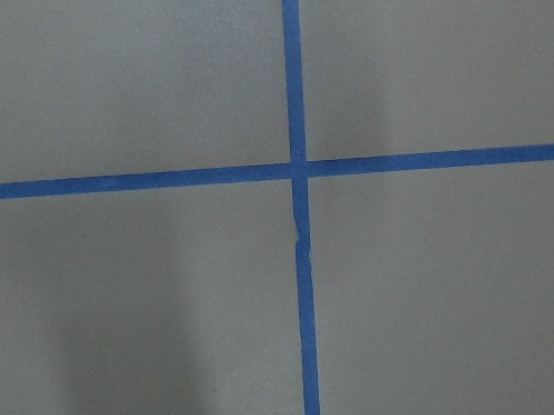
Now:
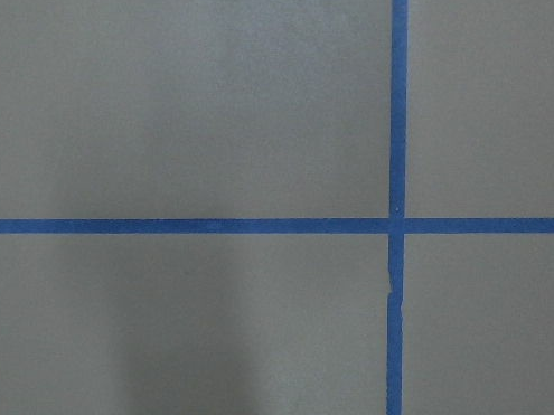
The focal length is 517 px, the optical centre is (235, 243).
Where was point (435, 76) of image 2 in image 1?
[328, 9]
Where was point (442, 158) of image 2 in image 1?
[341, 95]
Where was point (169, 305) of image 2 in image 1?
[69, 272]
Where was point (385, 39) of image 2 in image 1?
out of view
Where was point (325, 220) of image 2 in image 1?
[225, 170]
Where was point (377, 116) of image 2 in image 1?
[271, 55]
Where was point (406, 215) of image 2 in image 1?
[308, 158]
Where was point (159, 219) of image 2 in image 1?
[50, 181]
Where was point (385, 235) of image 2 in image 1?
[288, 180]
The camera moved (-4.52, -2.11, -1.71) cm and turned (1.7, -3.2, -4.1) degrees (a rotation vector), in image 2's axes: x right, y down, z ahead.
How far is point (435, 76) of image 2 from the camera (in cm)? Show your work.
Match in image 1: (328, 9)
Lens distortion: small
With the camera's turn undone = (328, 9) rotated by (-1.7, 3.2, 4.1) degrees = (373, 33)
Shift in x = 373 - 435 = -62 px
Pixels from centre = 373 - 235 = 138 px
Depth = (focal length * move right - pixels from centre * move ahead) / shift = (517 * (-4.52) - 138 * (-1.71)) / (-62) = (-2336.84 - (-235.98)) / (-62) = -2100.86 / (-62) = 33.9 cm
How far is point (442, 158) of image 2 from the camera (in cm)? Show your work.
Match in image 1: (341, 95)
Lens distortion: small
With the camera's turn undone = (341, 95) rotated by (-1.7, 3.2, 4.1) degrees = (380, 119)
Shift in x = 380 - 442 = -62 px
Pixels from centre = 380 - 235 = 145 px
Depth = (focal length * move right - pixels from centre * move ahead) / shift = (517 * (-4.52) - 145 * (-1.71)) / (-62) = (-2336.84 - (-247.95)) / (-62) = -2088.89 / (-62) = 33.7 cm
